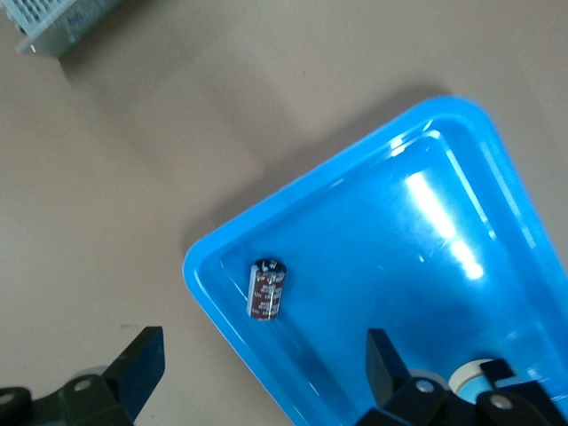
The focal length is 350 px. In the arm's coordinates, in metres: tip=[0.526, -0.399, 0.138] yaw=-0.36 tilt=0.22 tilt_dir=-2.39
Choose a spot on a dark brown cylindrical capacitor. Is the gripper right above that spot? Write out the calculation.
Dark brown cylindrical capacitor: at (267, 271)
Where the gripper would land: (291, 241)
Error right in the image ~ -0.018 m
Error up in the image ~ -0.017 m
Image right, in the arm's axes = (cos(yaw), sin(yaw)) = (cos(-0.36), sin(-0.36)) = (0.936, -0.352)
Image up, in the arm's axes = (-sin(yaw), cos(yaw)) = (0.352, 0.936)
Move = error right * image right + error up * image up = -0.018 * (0.936, -0.352) + (-0.017) * (0.352, 0.936) = (-0.023, -0.010) m
New position = tip + move = (0.526, -0.399) + (-0.023, -0.010) = (0.503, -0.409) m
Distance to move = sqrt((-0.023)**2 + (-0.010)**2) = 0.025 m
Lined up (within 0.02 m)? 0.025 >= 0.02, so no
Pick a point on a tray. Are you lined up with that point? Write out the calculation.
Tray: at (413, 237)
Where the gripper would land: (291, 241)
Error right in the image ~ 0.102 m
Error up in the image ~ 0.006 m
Image right, in the arm's axes = (cos(yaw), sin(yaw)) = (cos(-0.36), sin(-0.36)) = (0.936, -0.352)
Image up, in the arm's axes = (-sin(yaw), cos(yaw)) = (0.352, 0.936)
Move = error right * image right + error up * image up = 0.102 * (0.936, -0.352) + 0.006 * (0.352, 0.936) = (0.098, -0.030) m
New position = tip + move = (0.526, -0.399) + (0.098, -0.030) = (0.624, -0.429) m
Distance to move = sqrt(0.098**2 + (-0.030)**2) = 0.102 m
Lined up (within 0.02 m)? 0.102 >= 0.02, so no
